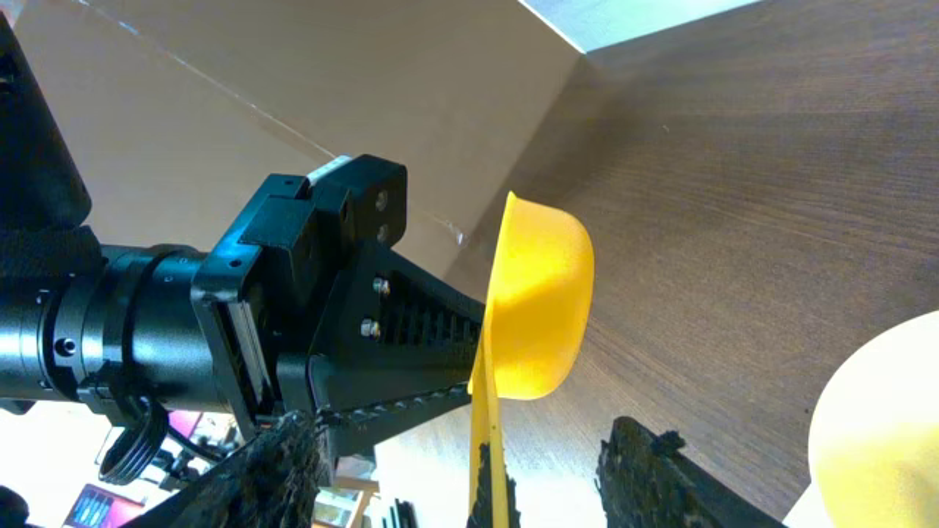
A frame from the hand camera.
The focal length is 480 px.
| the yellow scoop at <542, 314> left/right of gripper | right |
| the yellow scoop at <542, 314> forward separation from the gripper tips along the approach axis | 45 mm |
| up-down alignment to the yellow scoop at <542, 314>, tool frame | 2 mm up |
